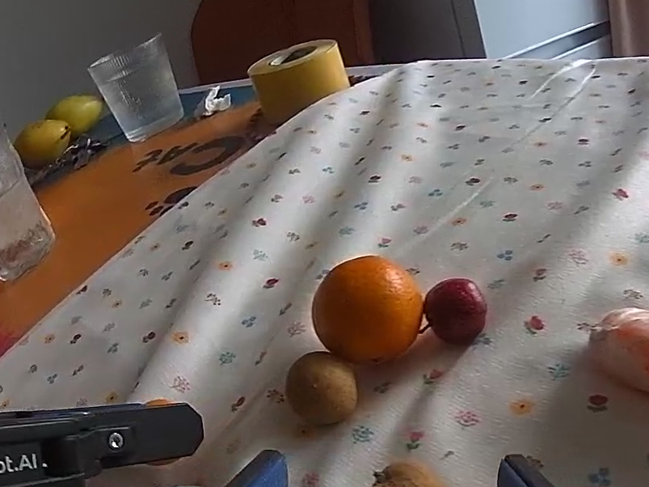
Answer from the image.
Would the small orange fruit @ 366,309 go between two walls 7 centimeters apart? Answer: Yes.
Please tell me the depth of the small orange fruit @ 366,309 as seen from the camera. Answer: 21.3 centimeters.
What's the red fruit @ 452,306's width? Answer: 2.3 centimeters.
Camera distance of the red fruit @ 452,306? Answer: 22.4 centimeters.
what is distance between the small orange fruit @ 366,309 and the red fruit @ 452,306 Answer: 3.3 centimeters.
